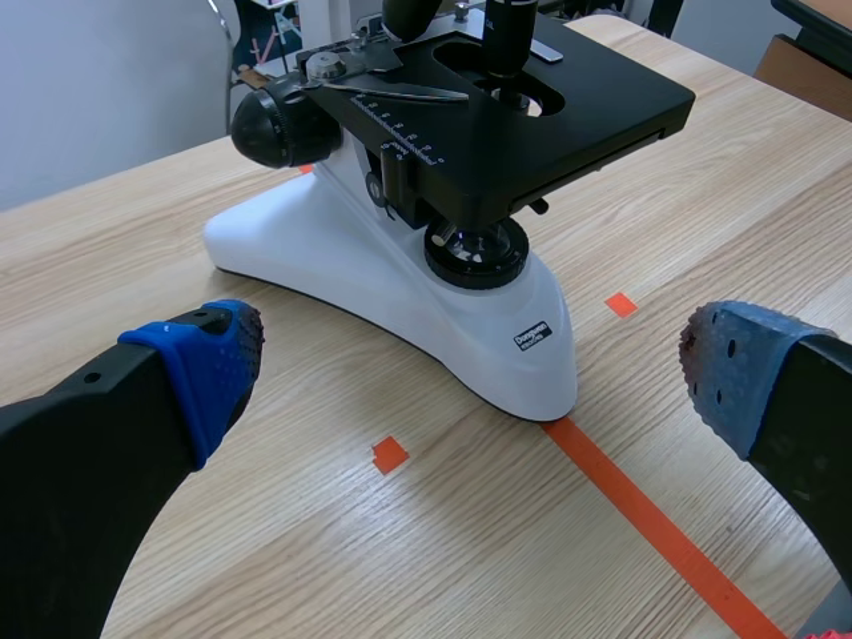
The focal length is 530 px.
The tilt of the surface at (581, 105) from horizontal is 2°.
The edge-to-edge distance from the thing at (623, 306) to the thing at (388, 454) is 20 centimeters.
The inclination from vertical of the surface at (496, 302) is 59°.
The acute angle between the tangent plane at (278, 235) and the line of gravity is 63°.
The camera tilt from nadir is 39°.
